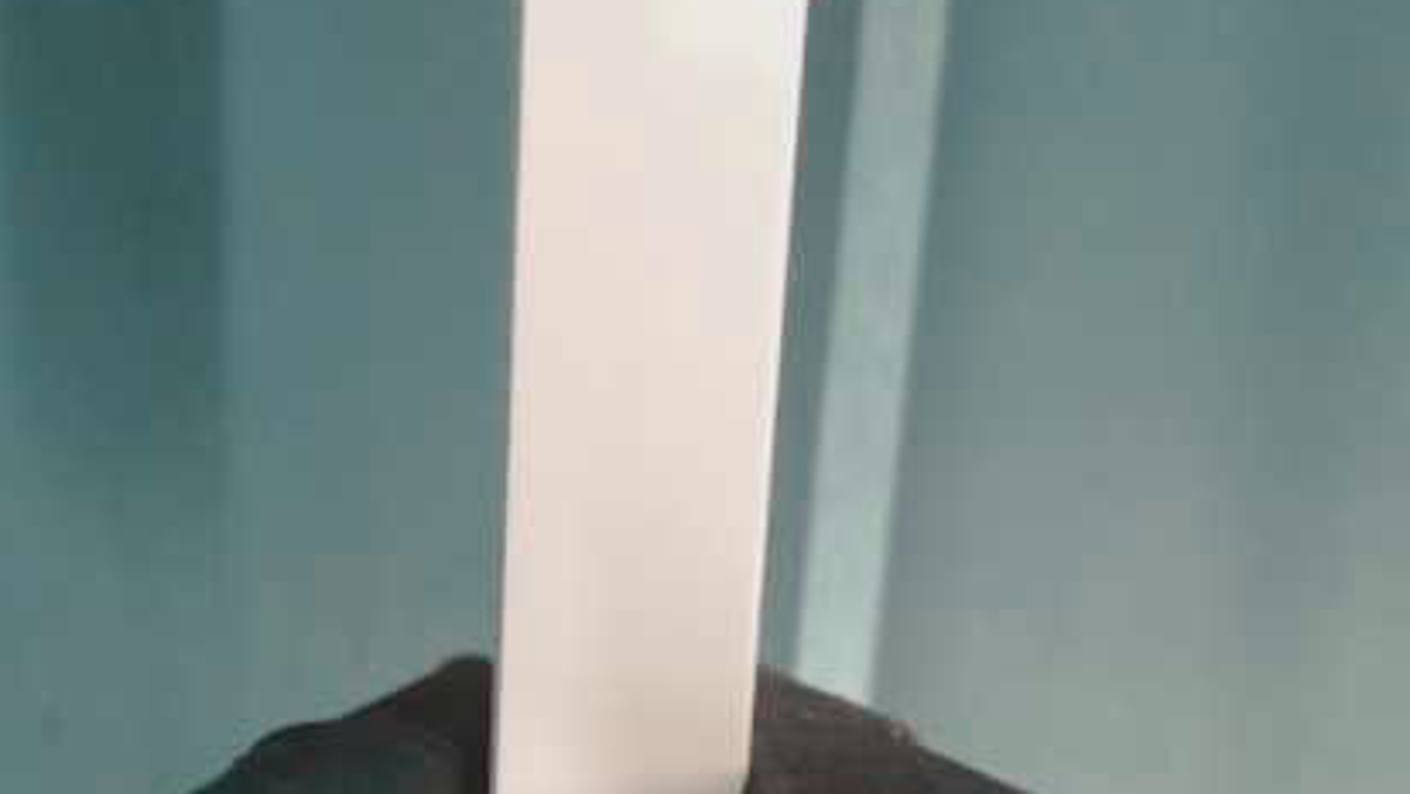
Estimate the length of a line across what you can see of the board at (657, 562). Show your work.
Physical size ~ 1.5 cm
Opposite edges: (504, 555), (764, 568)
Size in pixels = sqrt((764 - 504)**2 + (568 - 555)**2) = 260 px
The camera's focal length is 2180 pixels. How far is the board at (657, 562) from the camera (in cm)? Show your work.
Depth = focal length * physical size / size in pixels = 2180 * 1.5 / 260 = 12.6 cm
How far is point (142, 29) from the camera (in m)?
0.319
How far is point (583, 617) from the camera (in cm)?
12.3
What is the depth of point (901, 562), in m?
0.342
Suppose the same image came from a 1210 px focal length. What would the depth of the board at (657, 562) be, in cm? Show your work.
Depth = focal length * physical size / size in pixels = 1210 * 1.5 / 260 = 7.0 cm
